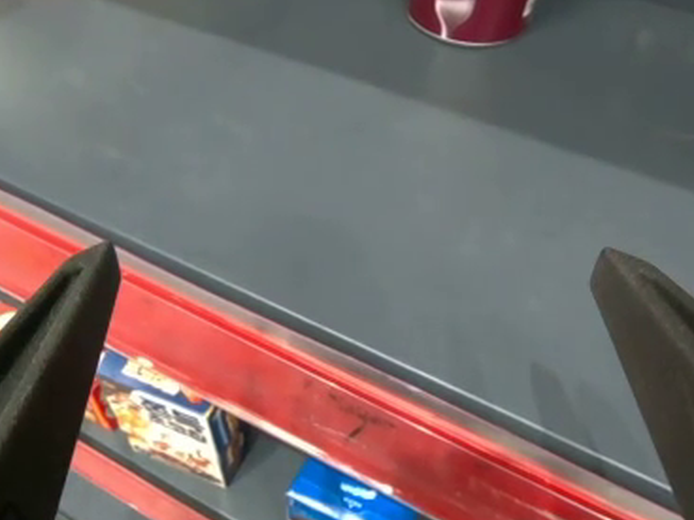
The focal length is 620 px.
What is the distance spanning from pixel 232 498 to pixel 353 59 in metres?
0.411

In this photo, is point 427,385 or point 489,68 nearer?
point 427,385

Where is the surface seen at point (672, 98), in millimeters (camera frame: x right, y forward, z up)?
(182, 354, 90)

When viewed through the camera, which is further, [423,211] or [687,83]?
[687,83]

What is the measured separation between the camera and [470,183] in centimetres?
29.8

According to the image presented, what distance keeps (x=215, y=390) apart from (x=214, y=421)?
22.9 centimetres

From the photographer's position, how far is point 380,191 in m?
0.291

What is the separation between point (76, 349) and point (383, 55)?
0.970 ft

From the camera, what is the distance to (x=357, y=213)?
28.1cm

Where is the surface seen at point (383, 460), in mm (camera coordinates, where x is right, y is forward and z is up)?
(14, 240, -79)

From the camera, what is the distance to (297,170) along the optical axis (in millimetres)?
295

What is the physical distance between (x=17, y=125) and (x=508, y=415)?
27.0 cm

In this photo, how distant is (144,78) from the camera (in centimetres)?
33.2

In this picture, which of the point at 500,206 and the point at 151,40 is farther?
the point at 151,40

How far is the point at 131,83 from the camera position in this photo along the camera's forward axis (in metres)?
0.328

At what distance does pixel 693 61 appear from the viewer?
1.241 feet

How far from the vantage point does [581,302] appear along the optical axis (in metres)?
0.263

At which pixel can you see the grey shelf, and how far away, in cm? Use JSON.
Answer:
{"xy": [338, 191], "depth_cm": 28.9}
